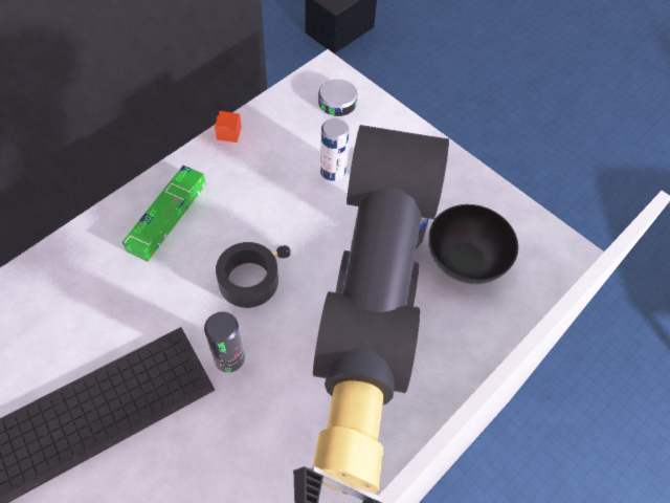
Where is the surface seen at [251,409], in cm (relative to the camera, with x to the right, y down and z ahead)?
(-13.8, 26.1, 110.1)

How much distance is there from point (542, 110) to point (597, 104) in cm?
22.8

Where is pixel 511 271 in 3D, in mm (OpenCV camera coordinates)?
(333, 38, 1255)

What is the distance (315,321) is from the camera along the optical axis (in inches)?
46.76

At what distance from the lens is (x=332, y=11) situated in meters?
2.563

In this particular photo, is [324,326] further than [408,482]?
No

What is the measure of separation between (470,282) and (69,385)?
70.3 cm

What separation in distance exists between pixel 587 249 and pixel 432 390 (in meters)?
0.431

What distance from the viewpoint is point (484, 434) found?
1.937 meters

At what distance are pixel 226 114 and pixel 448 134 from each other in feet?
4.375

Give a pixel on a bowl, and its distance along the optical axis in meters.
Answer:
(472, 243), 1.279 meters

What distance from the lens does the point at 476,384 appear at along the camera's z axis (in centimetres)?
113.8

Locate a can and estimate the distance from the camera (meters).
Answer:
[337,97], 1.421 meters

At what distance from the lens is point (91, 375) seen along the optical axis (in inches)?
43.55

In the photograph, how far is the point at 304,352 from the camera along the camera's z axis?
3.792ft

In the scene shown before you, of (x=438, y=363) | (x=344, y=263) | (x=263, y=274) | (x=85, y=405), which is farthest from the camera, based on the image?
(x=263, y=274)

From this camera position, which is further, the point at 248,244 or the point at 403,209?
the point at 248,244

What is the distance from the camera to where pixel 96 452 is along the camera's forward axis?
104.4cm

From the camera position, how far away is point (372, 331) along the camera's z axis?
79.4 cm

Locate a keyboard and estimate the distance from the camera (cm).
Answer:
(97, 412), 107.5 cm
